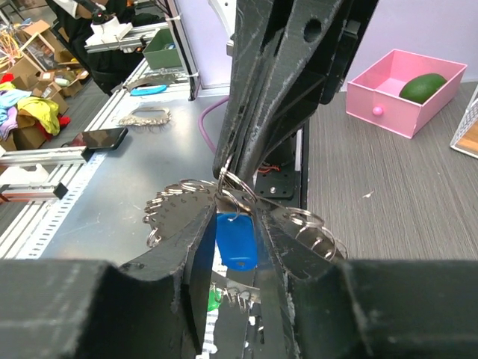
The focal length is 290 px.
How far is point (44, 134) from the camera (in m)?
2.418
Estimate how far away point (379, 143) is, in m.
0.561
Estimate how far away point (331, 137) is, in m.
0.598
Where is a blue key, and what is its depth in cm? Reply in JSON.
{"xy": [234, 235], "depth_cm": 16.1}
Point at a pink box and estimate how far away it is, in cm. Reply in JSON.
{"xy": [374, 101], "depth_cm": 56.5}
